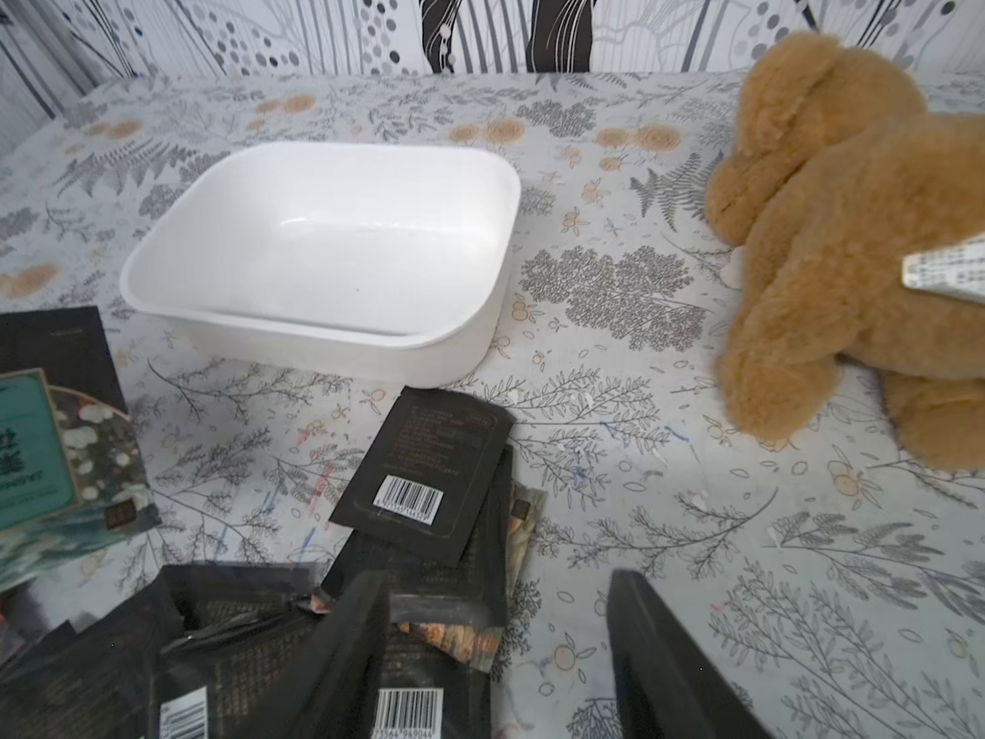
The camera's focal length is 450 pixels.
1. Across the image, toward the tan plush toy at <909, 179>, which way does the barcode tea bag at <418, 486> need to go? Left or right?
right
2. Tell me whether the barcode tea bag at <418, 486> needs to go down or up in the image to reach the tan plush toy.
up
